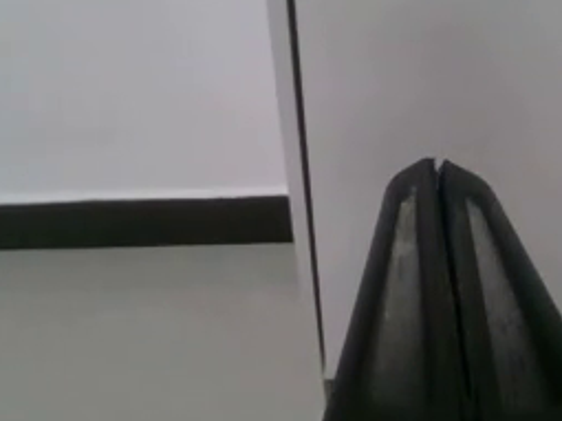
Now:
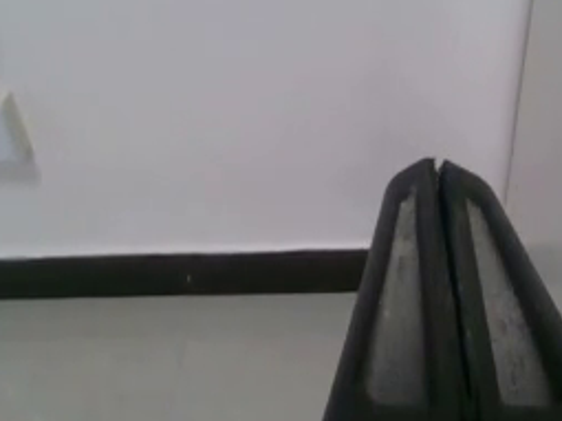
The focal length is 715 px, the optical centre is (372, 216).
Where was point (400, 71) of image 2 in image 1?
out of view
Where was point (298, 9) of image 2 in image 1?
out of view
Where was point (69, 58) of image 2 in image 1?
out of view
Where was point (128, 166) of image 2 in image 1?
out of view
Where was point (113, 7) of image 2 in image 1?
out of view
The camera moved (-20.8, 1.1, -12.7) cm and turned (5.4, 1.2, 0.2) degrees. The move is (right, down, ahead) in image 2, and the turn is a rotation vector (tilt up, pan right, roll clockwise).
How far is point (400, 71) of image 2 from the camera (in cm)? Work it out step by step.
Match in image 1: out of view, so can't triangulate
Depth by eye: about 66.9 cm
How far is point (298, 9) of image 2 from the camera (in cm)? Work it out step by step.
Match in image 1: out of view, so can't triangulate
Depth by eye: about 62.9 cm
